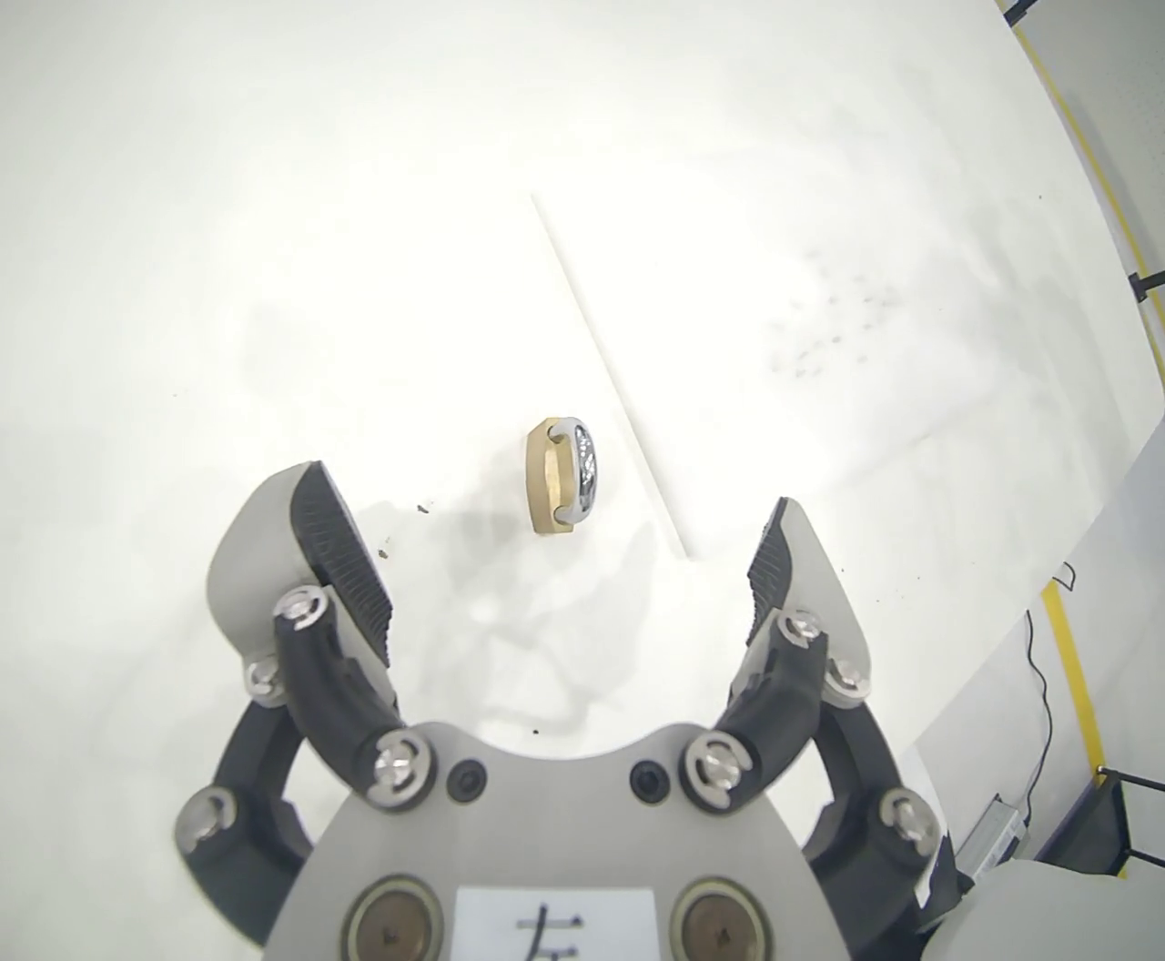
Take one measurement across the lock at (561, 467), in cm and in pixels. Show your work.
Actual span ≈ 4.7 cm
Edges: (561, 418), (561, 533)
Apparent span = 533 − 418 = 115 px
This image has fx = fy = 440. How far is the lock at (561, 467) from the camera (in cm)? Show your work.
Distance = focal length × actual span ÷ apparent span = 440 × 4.7 ÷ 115 = 18.0 cm
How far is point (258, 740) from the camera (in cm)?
7.6
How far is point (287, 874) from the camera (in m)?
0.06
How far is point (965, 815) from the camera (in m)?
1.10
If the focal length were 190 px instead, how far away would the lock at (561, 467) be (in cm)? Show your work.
Distance = focal length × actual span ÷ apparent span = 190 × 4.7 ÷ 115 = 7.8 cm
